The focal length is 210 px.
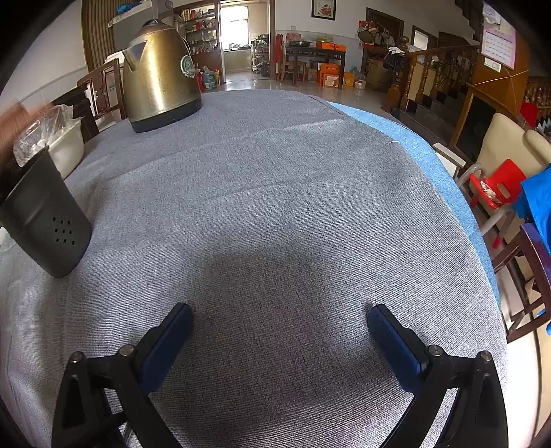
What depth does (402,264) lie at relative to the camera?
0.423 feet

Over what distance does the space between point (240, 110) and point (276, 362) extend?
14.25 inches

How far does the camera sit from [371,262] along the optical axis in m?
0.130

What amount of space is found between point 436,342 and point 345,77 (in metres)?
4.356

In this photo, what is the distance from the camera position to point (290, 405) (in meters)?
0.081

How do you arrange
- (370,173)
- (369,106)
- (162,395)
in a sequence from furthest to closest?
(369,106) > (370,173) > (162,395)

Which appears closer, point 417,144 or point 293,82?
point 417,144

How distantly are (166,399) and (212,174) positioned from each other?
0.610ft

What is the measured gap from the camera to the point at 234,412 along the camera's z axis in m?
0.078

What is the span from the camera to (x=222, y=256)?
0.134 meters

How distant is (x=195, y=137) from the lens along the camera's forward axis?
24.7cm

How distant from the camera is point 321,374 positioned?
91mm

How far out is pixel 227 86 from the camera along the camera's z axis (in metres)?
2.899

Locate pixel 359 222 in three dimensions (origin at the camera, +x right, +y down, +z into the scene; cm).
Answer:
(6.0, -1.4, 14.9)

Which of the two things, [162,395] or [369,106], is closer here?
[162,395]

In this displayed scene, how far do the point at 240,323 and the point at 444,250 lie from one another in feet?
0.532

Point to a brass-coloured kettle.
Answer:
[160,69]

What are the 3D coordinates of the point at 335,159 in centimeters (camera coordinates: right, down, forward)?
(5.7, -8.5, 19.9)
